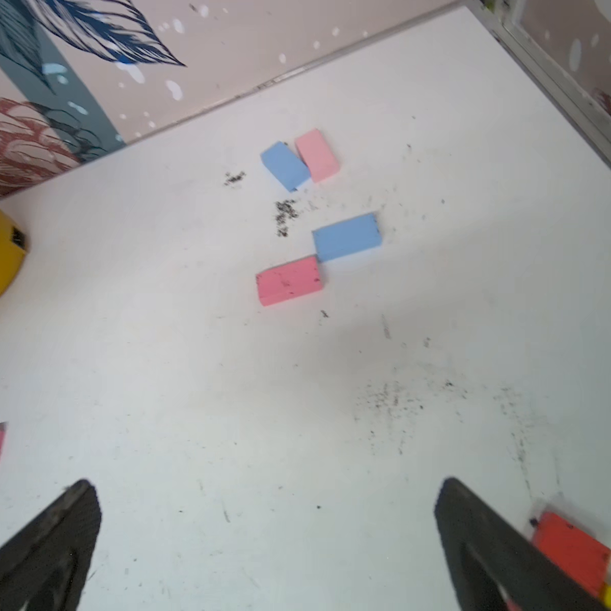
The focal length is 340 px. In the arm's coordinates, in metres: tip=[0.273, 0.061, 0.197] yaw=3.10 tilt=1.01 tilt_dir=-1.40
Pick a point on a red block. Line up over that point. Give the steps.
Red block: pixel (572, 550)
Spot straight below the gripper: (347, 504)
Offset right in the picture: about 0.125 m
Offset up in the picture: about -0.021 m
Picture right, in the arm's axes = (cos(yaw), sin(yaw)) = (cos(3.10), sin(3.10)) = (-0.999, 0.042)
Picture up, in the arm's axes = (-sin(yaw), cos(yaw)) = (-0.042, -0.999)
Move = offset right * picture right + offset up * picture up = 0.125 * (-0.999, 0.042) + (-0.021) * (-0.042, -0.999) = (-0.124, 0.026) m
Target = tip + move = (0.273, 0.061) + (-0.124, 0.026) = (0.149, 0.087) m
Length of the move = sqrt((-0.124)^2 + 0.026^2) = 0.127 m
Lined up before moving (within 0.02 m)? 0.127 >= 0.02, so no
